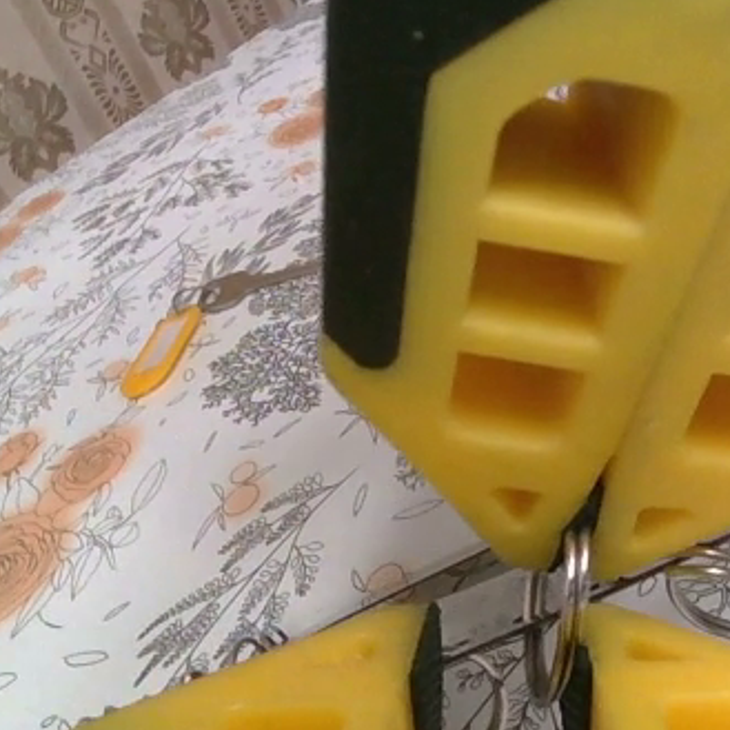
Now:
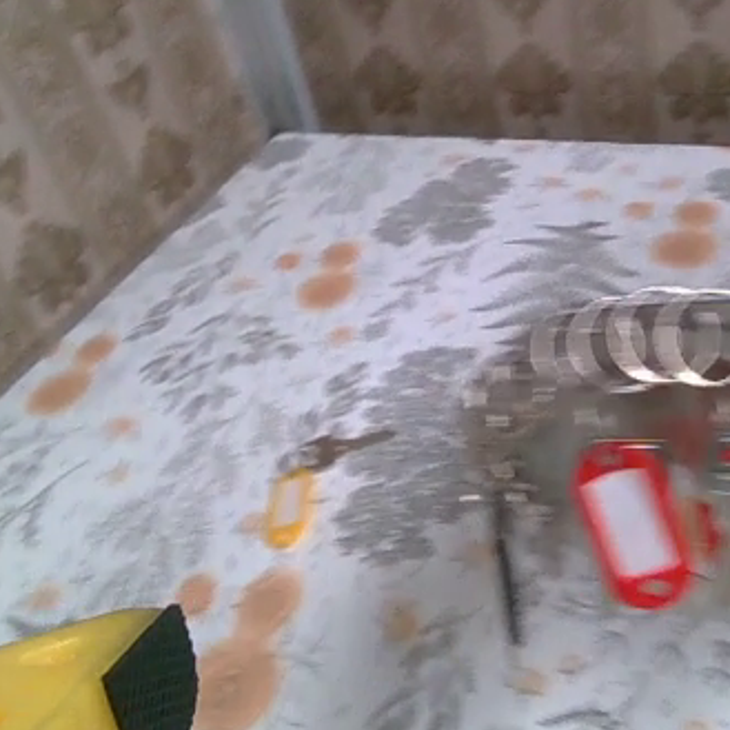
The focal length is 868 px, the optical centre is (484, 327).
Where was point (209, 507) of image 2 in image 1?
[77, 354]
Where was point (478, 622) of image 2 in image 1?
[343, 494]
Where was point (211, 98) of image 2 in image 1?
out of view
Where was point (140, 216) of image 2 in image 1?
[142, 82]
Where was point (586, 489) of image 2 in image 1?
moved
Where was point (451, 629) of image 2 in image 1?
[305, 503]
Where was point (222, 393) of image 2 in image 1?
[146, 237]
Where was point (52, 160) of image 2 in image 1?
[21, 0]
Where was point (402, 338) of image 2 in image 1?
hidden
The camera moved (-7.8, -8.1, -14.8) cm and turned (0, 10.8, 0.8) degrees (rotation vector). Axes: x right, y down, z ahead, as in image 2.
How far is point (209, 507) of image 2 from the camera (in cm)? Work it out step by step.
Match in image 1: (77, 354)
Lens distortion: small
Corrected for the turn = (77, 354) rotated by (0, -10.8, -0.8) degrees = (-144, 365)
Shift in x = -144 - 209 = -353 px
Pixels from centre = -144 - 484 = -628 px
Depth = (focal length · move right - pixels from centre · move ahead) / shift = (868 · (-7.8) - (-628) · (-14.8)) / (-353) = (-6770.4 - 9294.4) / (-353) = -16064.8 / (-353) = 45.5 cm
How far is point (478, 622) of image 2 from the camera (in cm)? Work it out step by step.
Match in image 1: (343, 494)
Lens distortion: small
Corrected for the turn = (343, 494) rotated by (0, -10.8, -0.8) degrees = (170, 506)
Shift in x = 170 - 478 = -308 px
Pixels from centre = 170 - 484 = -314 px
Depth = (focal length · move right - pixels from centre · move ahead) / shift = (868 · (-7.8) - (-314) · (-14.8)) / (-308) = (-6770.4 - 4647.2) / (-308) = -11417.6 / (-308) = 37.1 cm
